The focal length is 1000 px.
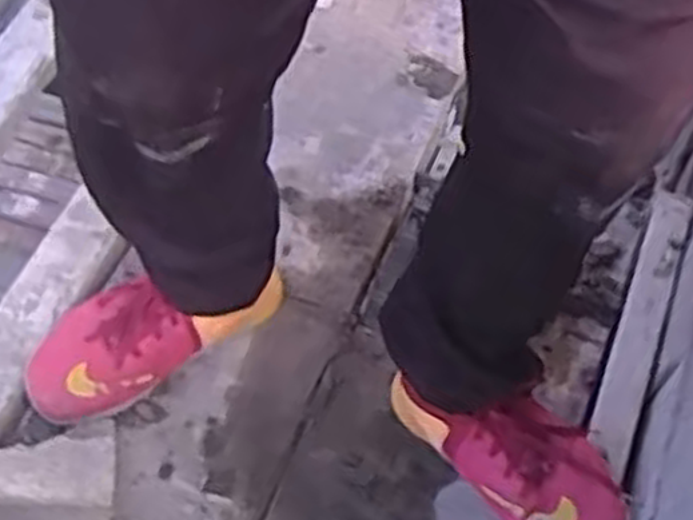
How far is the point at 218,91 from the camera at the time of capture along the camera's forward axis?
2.071 feet

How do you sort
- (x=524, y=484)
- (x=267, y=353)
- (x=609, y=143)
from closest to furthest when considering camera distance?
(x=609, y=143) < (x=524, y=484) < (x=267, y=353)

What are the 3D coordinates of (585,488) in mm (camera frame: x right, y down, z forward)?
(215, 206, 909)

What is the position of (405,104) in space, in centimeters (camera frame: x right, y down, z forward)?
(7.3, -19.6, 125.5)

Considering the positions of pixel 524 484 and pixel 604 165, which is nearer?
pixel 604 165

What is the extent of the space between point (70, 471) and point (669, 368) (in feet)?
1.90

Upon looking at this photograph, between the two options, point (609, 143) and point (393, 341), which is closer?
point (609, 143)

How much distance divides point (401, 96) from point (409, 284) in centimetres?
39.5

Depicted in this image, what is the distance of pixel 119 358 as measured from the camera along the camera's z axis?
3.222 feet

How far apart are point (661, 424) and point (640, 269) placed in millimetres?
223

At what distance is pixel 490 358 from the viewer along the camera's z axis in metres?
0.85

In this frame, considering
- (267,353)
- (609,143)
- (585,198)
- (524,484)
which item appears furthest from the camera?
(267,353)

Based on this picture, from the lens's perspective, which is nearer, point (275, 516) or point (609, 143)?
point (609, 143)

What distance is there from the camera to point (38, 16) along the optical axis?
1.27 metres

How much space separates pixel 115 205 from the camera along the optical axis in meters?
0.82

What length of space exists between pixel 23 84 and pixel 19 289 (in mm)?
285

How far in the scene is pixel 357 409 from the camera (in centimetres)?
104.4

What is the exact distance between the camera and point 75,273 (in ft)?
3.50

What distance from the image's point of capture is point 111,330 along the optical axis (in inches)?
39.10

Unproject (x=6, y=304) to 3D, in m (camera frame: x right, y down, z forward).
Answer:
(-0.361, 0.046, 1.050)

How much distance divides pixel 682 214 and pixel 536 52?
0.61m

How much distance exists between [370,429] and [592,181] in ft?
1.57

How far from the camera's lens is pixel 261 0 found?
0.59m
